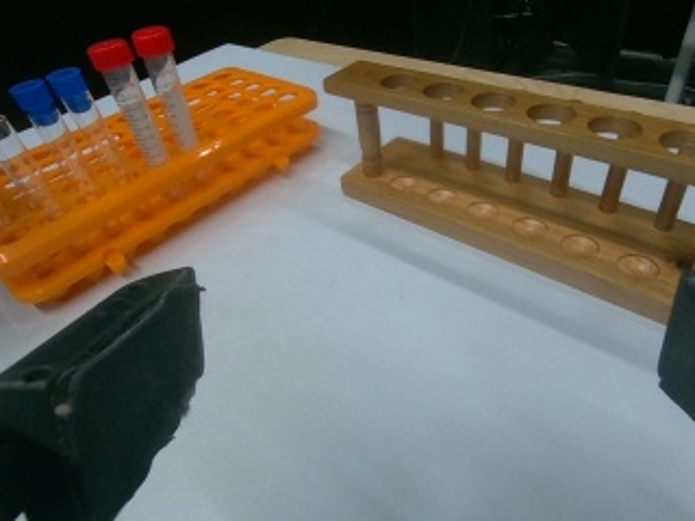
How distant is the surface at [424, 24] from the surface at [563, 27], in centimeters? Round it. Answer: My estimate is 77cm.
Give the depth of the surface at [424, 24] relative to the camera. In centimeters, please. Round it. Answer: Roughly 151cm from the viewpoint.
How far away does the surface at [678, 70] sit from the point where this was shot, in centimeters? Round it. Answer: 138cm from the camera.
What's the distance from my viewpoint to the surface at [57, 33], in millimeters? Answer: About 999mm.
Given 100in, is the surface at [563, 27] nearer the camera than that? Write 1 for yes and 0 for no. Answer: 1
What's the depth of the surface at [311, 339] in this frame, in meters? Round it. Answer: About 0.25m.
